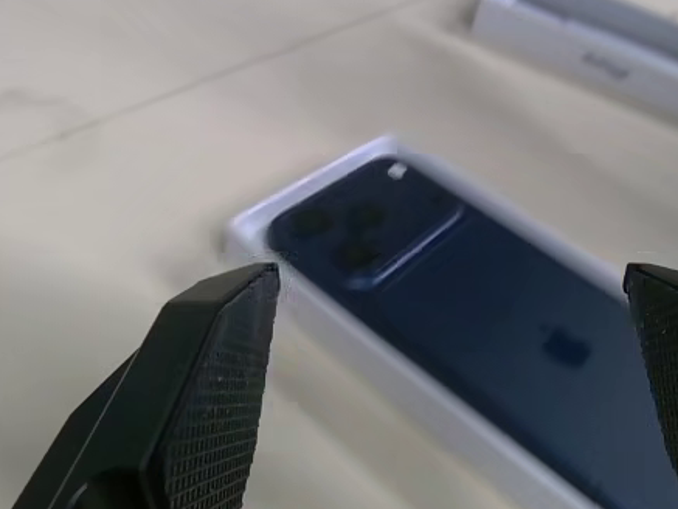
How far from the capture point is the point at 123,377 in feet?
0.229

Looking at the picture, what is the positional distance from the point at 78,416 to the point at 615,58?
1.252 feet

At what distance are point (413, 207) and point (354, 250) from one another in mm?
37

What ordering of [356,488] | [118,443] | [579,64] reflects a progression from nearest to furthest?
[118,443] < [356,488] < [579,64]

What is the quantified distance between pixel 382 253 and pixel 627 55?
0.246 m

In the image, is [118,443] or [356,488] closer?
[118,443]

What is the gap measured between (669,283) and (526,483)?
0.109m

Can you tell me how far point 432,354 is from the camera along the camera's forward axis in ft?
0.633

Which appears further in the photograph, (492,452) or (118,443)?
(492,452)

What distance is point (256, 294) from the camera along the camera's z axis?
0.095 metres

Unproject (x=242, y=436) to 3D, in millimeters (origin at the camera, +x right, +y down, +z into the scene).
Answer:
(-13, 25, 86)

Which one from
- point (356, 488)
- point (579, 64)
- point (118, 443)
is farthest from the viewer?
point (579, 64)

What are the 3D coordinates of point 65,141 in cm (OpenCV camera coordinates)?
(-11.4, -4.7, 26.4)

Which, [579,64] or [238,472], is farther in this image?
[579,64]

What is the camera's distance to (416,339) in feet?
0.643

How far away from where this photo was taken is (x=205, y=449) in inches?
2.80

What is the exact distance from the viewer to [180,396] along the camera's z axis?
0.066 metres

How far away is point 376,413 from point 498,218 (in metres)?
0.099

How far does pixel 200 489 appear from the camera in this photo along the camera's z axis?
0.229 ft

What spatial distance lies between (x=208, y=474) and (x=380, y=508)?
11.0cm

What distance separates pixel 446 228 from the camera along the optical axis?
0.235m

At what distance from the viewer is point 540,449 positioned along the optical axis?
17.6cm

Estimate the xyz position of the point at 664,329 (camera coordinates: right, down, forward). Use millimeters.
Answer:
(48, 11, 86)
